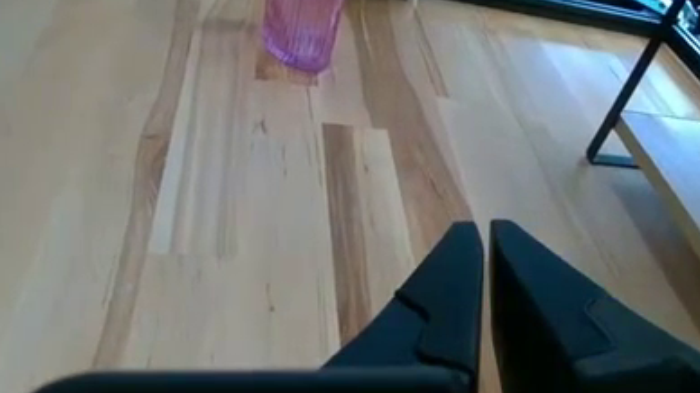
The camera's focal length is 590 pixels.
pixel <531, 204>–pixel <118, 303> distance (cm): 24.3
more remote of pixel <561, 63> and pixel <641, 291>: pixel <561, 63>
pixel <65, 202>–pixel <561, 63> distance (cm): 42.3
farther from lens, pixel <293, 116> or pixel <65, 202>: pixel <293, 116>
